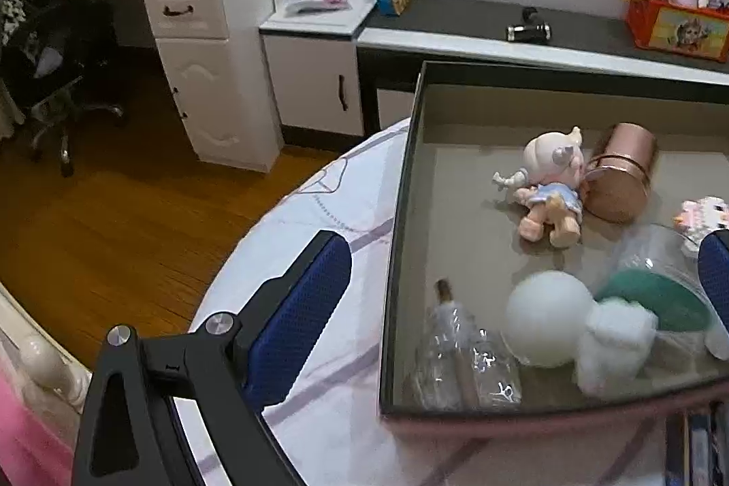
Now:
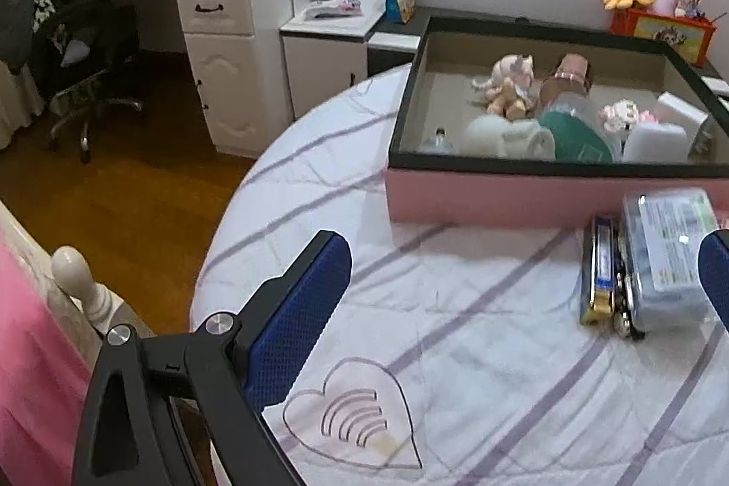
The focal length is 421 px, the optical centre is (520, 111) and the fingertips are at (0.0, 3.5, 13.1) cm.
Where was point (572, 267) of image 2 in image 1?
[652, 480]
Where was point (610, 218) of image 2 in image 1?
[705, 415]
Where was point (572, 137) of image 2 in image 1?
[659, 295]
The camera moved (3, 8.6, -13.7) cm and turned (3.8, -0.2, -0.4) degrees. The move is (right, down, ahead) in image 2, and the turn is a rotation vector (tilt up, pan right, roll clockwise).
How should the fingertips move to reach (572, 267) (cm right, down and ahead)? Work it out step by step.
In image 1: (652, 480)
Lens distortion: too large to triangulate
Estimated depth ~ 25.8 cm
Right of the camera ~ 3.3 cm
Down from the camera ~ 10.1 cm
From the fingertips = (right, down, depth) - fingertips = (3.3, 10.1, 25.8) - (0.0, 3.5, 13.1) = (3.3, 6.6, 12.7) cm
If I closed now, would that point be between the fingertips? no
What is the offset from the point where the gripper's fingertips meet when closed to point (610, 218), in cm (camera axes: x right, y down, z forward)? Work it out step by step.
In image 1: (705, 415)
Lens distortion: too large to triangulate
Estimated depth ~ 27.9 cm
Right of the camera ~ 6.2 cm
Down from the camera ~ 7.4 cm
From the fingertips = (right, down, depth) - fingertips = (6.2, 7.4, 27.9) - (0.0, 3.5, 13.1) = (6.2, 3.9, 14.8) cm
If I closed now, would that point be between the fingertips? no
